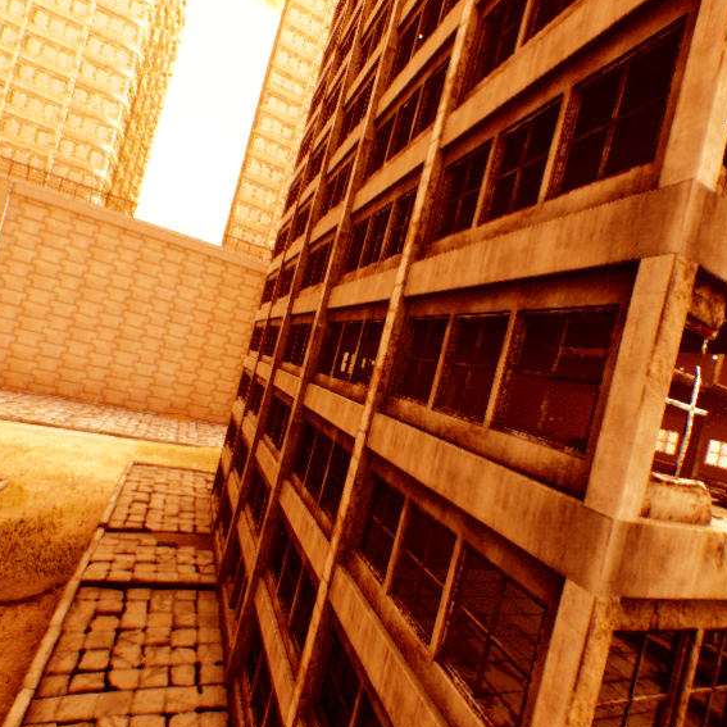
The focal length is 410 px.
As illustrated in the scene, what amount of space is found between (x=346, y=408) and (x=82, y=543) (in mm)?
16933

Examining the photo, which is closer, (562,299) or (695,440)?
(562,299)

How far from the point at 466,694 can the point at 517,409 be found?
19.2 m

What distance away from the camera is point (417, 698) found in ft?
16.7

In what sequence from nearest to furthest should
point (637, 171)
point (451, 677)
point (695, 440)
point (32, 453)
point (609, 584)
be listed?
point (609, 584) < point (637, 171) < point (451, 677) < point (695, 440) < point (32, 453)

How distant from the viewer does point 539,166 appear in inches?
326

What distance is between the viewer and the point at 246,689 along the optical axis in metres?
11.4

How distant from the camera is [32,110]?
44385 millimetres

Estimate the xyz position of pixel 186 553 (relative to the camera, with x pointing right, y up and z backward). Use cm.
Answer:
(-828, -886, -1914)

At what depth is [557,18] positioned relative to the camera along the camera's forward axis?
597cm

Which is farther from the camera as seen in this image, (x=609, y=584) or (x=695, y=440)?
(x=695, y=440)

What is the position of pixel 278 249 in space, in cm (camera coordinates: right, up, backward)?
(-547, 736, -2642)

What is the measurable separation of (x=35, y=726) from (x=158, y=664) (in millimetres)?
3167

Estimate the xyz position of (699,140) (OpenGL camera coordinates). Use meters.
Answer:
(2.92, 1.94, -3.58)

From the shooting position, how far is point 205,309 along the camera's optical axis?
4384 centimetres

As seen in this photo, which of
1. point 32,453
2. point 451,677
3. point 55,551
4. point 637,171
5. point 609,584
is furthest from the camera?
point 32,453

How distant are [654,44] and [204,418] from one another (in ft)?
151

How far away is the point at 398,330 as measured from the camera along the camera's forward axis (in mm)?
8065

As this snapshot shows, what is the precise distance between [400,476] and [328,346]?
644 cm

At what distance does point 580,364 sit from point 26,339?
45.7 m

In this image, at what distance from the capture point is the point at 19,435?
2743 cm

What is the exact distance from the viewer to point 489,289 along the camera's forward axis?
5911mm

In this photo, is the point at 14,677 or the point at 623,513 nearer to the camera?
the point at 623,513
